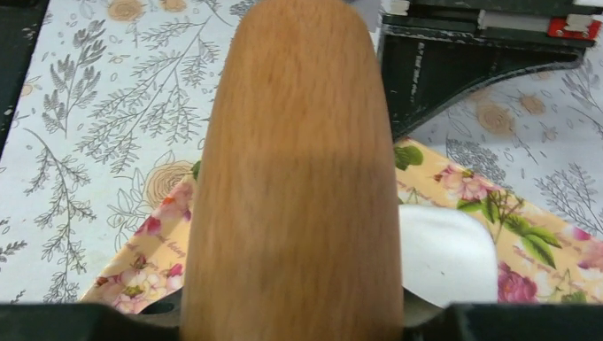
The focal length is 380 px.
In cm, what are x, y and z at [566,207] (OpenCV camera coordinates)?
(18.3, 2.6, 26.4)

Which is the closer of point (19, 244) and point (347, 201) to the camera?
point (347, 201)

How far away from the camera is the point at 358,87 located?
69mm

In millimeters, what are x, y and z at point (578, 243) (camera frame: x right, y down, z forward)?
(174, 46, 238)

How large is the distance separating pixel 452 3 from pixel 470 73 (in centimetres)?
4.5

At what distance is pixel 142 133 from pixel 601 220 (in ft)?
1.051

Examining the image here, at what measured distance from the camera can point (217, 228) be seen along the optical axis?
0.060 metres

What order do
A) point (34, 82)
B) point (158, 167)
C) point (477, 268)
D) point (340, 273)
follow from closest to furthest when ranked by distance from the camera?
point (340, 273) → point (477, 268) → point (158, 167) → point (34, 82)

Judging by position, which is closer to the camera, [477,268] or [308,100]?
[308,100]

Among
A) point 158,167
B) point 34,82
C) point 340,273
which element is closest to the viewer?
point 340,273

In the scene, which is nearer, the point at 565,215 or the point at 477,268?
the point at 477,268

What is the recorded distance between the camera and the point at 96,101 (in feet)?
0.891

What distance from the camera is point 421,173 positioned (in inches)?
10.25

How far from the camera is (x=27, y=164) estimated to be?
0.243m

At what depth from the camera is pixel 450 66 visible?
21.8cm

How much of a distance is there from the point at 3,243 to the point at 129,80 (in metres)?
0.136

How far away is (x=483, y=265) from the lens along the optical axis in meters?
0.211

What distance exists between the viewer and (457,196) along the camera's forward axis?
25.6 cm

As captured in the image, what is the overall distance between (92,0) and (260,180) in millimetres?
342

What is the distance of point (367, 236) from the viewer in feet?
0.198

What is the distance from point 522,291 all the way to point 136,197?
0.244 meters

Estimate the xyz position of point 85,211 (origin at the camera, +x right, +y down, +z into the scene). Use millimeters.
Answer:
(-133, 25, 231)

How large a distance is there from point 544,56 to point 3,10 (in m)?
0.383
